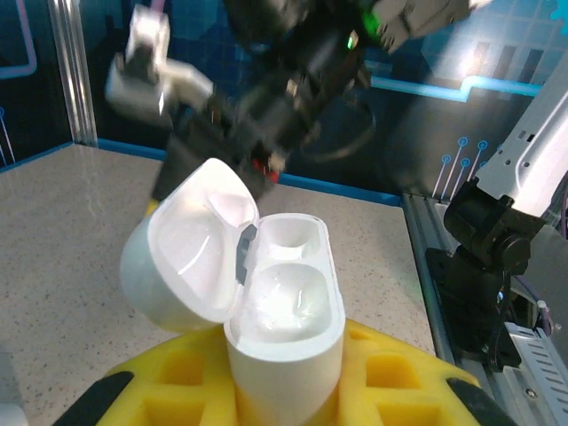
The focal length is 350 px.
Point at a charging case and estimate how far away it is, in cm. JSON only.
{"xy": [206, 264], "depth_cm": 6.4}
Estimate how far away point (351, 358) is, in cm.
6.7
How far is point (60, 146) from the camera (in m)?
0.746
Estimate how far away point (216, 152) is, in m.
0.196
